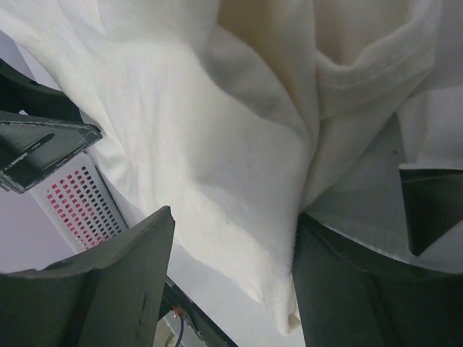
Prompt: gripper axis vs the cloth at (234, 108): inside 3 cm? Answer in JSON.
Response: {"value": false}

